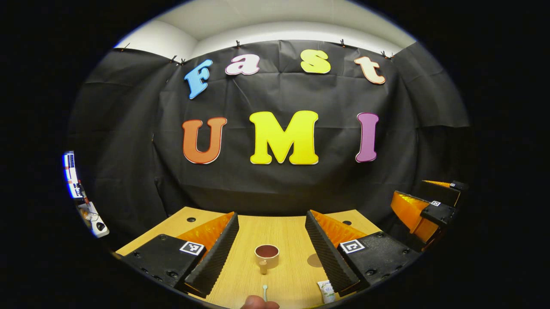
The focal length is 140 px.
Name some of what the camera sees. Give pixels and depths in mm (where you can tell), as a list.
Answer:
- beige cup (267,256)
- round brown coaster (314,260)
- wooden desktop (283,231): 496 mm
- toothbrush (265,288)
- white toothpaste tube (326,291)

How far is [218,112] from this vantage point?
26.60 inches

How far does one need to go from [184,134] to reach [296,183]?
0.691 meters

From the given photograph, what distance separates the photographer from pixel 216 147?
0.657m

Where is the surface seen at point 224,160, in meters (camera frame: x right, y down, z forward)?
(-0.252, 0.027, 0.649)

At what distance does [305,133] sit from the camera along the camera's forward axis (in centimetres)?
62.6

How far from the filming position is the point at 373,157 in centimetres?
58.7

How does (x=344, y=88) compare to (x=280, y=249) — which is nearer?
(x=280, y=249)

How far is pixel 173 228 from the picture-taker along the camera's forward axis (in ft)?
1.298

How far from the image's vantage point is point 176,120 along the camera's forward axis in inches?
25.82

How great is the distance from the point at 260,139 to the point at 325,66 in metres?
0.636

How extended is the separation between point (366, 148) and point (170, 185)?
111.9 cm

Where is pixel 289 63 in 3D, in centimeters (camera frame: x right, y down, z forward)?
(8.8, -61.4, 62.0)

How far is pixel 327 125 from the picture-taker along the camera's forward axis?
616 mm

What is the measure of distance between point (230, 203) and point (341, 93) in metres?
0.895

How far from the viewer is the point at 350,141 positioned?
1.964 feet

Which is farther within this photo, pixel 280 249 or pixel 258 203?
pixel 258 203
